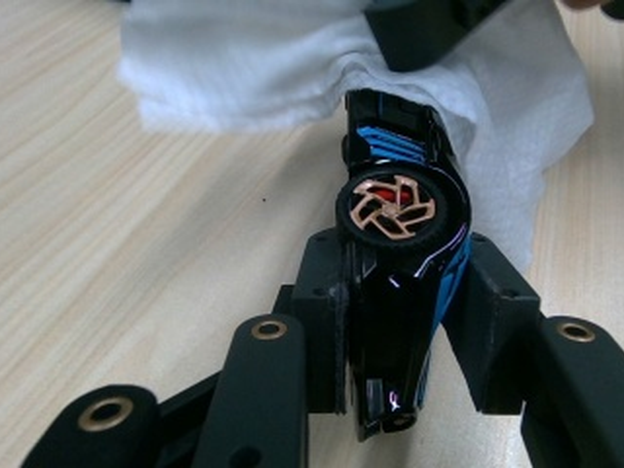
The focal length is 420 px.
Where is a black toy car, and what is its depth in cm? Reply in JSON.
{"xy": [402, 203], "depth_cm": 7.9}
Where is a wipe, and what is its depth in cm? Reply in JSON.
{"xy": [236, 65], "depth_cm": 10.4}
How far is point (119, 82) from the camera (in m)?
0.219
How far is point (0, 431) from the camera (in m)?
0.115
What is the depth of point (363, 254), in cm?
7.5
